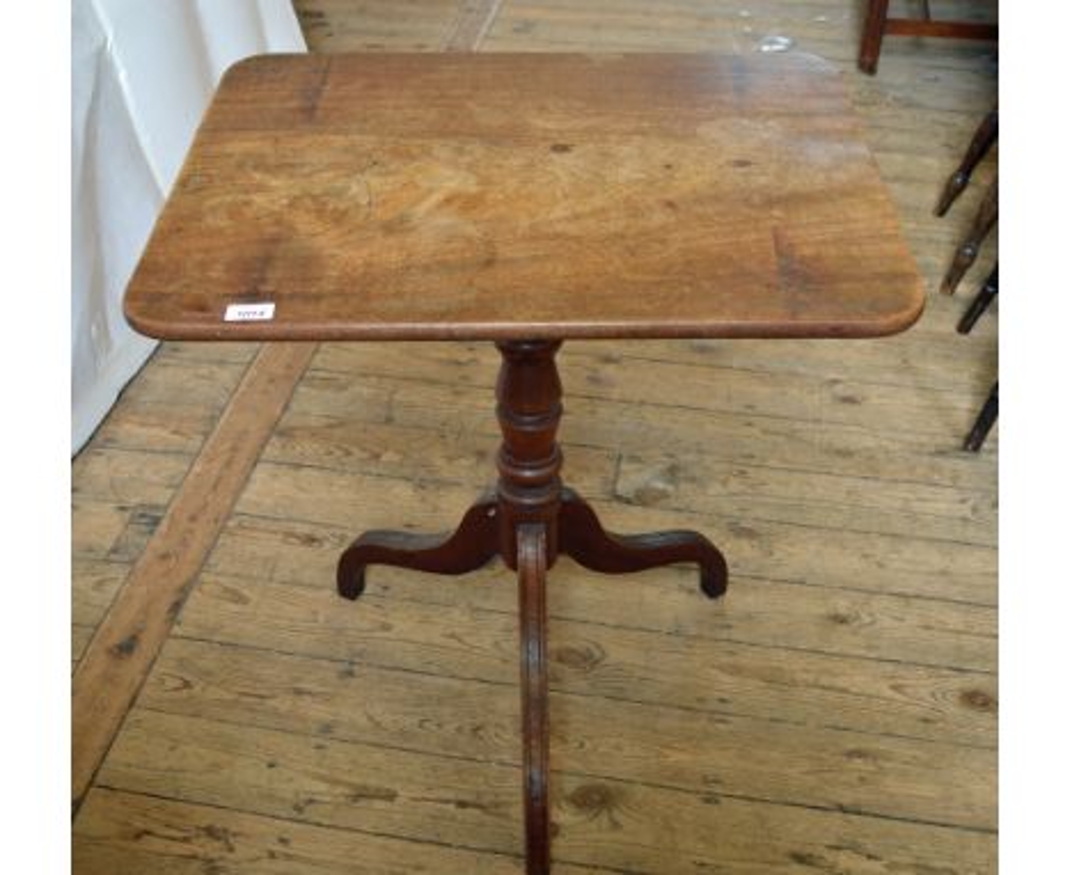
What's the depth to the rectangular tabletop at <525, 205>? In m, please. About 1.46 metres.
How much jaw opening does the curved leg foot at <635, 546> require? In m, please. About 0.05 metres.
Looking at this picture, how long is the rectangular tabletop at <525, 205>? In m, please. About 0.65 metres.
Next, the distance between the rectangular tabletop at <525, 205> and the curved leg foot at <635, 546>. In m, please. About 0.58 metres.
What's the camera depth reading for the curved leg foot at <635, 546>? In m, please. About 1.91 metres.
